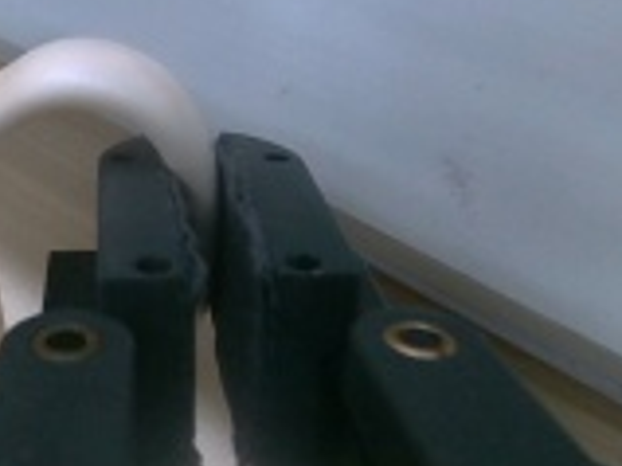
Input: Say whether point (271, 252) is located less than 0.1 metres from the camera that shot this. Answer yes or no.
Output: yes
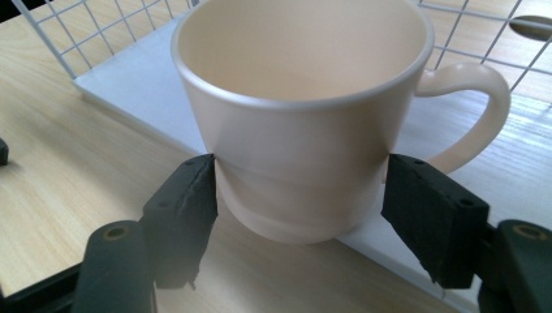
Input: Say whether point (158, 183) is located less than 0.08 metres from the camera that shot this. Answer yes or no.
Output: no
